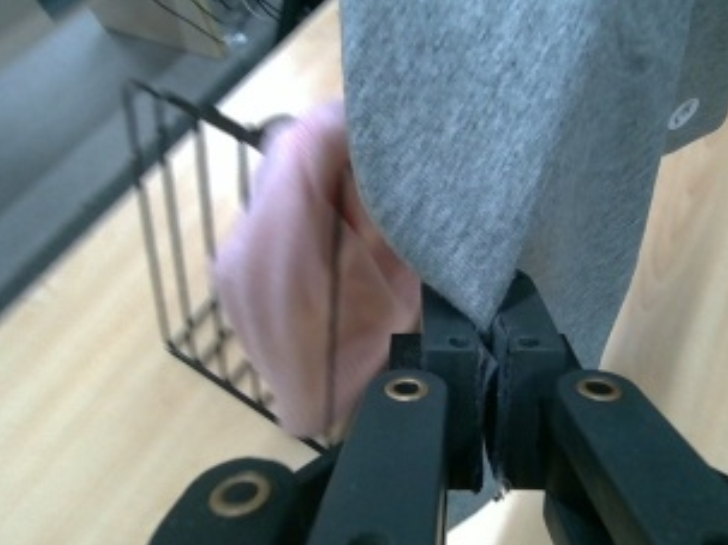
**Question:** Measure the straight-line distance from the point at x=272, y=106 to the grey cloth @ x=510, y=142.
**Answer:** Approximately 0.510 m.

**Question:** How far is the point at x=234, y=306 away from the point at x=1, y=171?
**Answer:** About 1.658 m, straight-line.

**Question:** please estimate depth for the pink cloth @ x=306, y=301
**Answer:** That's 0.250 m.

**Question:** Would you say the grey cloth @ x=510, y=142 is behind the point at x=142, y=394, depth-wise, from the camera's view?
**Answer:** No

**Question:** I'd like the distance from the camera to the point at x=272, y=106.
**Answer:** It's 0.559 m away.

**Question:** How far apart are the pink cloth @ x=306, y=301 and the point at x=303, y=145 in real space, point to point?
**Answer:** My estimate is 0.073 m.

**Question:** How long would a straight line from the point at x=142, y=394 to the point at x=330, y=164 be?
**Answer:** I get 0.267 m.

